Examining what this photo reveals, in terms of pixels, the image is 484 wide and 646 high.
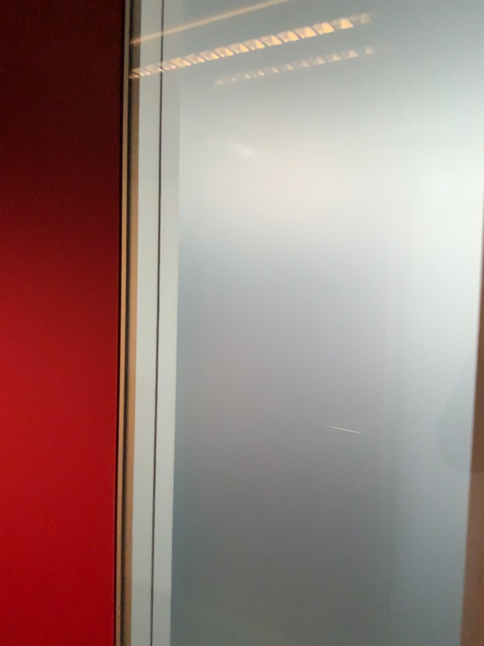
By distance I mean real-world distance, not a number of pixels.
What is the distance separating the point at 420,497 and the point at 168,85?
2.10ft

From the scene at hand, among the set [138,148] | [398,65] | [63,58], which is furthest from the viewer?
[63,58]

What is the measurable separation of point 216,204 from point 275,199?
9cm

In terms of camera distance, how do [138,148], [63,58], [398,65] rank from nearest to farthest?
[398,65] < [138,148] < [63,58]

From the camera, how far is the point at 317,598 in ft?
2.29

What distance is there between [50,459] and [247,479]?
0.30 m

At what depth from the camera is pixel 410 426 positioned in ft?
2.07

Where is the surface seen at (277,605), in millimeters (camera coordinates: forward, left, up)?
(732, -50, -395)

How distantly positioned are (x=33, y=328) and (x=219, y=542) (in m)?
0.43

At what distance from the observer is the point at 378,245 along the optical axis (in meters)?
0.64

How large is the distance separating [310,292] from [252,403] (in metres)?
0.18

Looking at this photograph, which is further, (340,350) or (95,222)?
(95,222)

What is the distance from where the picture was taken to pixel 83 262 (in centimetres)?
76

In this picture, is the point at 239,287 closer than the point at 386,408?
No

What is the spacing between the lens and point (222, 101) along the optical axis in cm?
75

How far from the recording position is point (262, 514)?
739 millimetres

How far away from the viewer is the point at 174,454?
2.66 feet

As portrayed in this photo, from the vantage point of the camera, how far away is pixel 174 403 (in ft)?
2.66

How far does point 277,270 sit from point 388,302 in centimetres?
16

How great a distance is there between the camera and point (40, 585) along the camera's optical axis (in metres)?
0.83

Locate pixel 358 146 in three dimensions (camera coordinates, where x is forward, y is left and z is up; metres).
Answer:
(0.65, -0.14, 0.21)

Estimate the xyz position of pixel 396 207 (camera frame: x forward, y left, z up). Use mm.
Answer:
(633, -183, 129)

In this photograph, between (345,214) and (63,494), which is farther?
(63,494)
